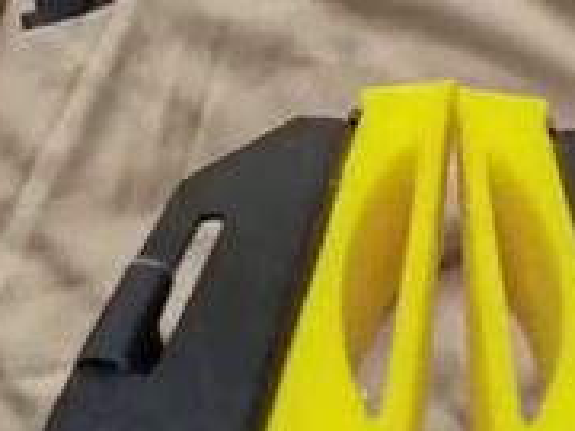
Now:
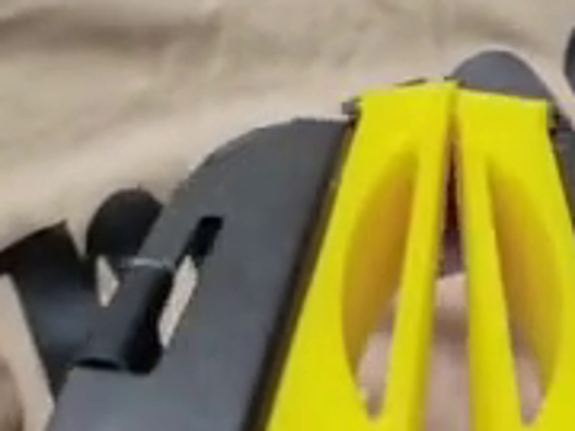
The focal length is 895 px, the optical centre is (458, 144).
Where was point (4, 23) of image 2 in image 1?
out of view
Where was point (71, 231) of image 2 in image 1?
out of view
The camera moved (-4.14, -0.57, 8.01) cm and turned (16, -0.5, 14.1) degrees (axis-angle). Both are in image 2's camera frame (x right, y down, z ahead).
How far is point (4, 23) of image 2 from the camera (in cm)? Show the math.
Match in image 1: out of view, so can't triangulate
Depth by eye ≈ 26.8 cm
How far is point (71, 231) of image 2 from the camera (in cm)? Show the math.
Match in image 1: out of view, so can't triangulate
Depth by eye ≈ 25.2 cm
